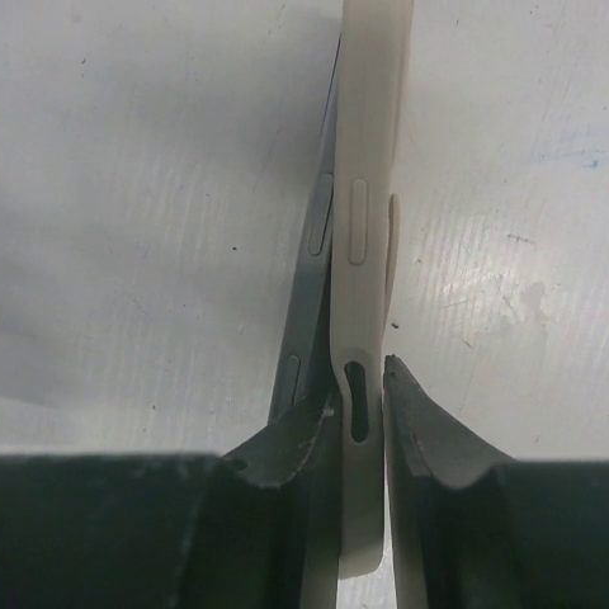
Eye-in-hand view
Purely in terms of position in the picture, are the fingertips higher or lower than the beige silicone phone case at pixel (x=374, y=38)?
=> lower
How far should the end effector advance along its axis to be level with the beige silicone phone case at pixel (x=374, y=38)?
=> roughly 2.9cm
